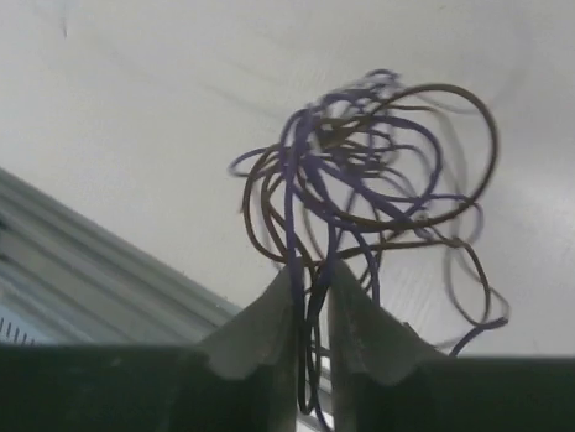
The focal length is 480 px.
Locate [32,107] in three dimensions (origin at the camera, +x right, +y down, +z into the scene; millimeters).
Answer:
(-236, -101, 460)

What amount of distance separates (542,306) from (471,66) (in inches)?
6.38

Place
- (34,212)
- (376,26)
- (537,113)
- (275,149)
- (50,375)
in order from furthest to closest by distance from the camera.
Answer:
(34,212)
(275,149)
(376,26)
(537,113)
(50,375)

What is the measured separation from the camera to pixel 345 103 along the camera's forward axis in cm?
34.0

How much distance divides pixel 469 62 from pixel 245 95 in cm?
16.4

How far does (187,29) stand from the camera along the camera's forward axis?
385 mm

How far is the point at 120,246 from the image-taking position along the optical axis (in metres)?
0.436

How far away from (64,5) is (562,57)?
402 millimetres

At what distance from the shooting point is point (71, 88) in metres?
0.439

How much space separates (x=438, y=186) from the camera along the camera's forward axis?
320 mm

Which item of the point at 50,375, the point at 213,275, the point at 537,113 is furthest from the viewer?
the point at 213,275

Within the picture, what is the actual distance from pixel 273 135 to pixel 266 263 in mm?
98

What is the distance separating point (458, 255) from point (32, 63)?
0.409m

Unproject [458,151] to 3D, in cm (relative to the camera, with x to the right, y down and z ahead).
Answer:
(11.3, -4.3, 31.3)

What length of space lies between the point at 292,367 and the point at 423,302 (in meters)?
0.248

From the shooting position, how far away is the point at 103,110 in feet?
1.401

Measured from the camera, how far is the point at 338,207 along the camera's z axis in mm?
352

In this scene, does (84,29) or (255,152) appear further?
(84,29)

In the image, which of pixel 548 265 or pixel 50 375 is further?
pixel 548 265

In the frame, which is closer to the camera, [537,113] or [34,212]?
[537,113]

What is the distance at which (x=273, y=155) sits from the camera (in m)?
0.366

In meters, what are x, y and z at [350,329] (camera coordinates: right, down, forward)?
(0.012, 0.021, 0.088)

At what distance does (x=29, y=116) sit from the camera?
46.2cm
